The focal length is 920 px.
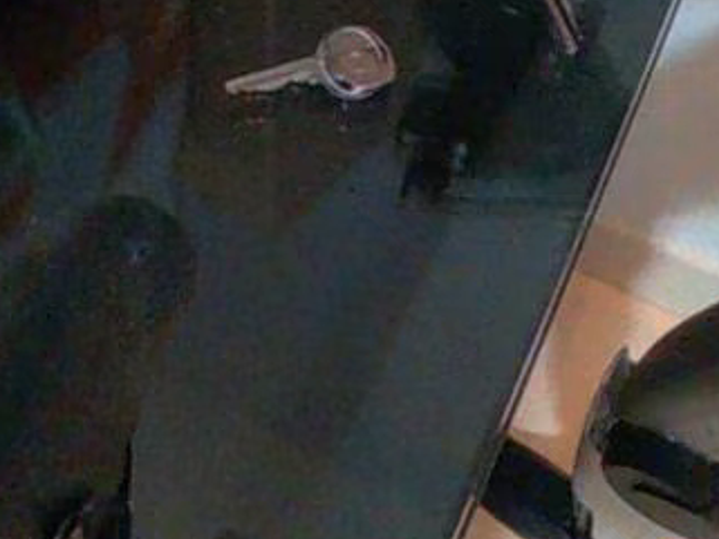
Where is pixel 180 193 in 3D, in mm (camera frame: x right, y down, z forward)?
(-52, -22, 268)

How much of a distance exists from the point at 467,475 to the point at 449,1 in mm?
158

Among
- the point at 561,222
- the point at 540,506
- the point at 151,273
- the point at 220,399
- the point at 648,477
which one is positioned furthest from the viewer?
the point at 540,506

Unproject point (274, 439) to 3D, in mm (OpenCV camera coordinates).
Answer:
(-22, 44, 242)

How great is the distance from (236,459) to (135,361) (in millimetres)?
155

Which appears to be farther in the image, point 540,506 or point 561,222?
point 540,506

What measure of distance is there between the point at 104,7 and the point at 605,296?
681mm

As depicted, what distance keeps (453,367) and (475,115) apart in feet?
0.28

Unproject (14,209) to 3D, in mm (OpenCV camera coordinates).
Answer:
(-98, -17, 261)

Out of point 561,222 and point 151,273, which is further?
point 561,222

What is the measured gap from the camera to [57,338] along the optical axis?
0.246 ft

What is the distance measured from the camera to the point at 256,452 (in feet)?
0.79

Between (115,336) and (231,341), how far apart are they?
168 mm

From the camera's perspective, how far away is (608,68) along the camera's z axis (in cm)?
30.3

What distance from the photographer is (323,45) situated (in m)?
0.29

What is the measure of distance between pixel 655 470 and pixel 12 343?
0.49m

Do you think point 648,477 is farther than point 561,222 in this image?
Yes

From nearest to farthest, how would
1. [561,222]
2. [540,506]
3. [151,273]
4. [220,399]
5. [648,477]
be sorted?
[151,273] → [220,399] → [561,222] → [648,477] → [540,506]

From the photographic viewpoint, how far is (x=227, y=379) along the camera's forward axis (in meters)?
0.25

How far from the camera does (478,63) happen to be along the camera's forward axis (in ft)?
0.98

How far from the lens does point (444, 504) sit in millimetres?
241

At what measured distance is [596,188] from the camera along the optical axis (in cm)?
29.0

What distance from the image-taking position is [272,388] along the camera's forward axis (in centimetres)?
24.7
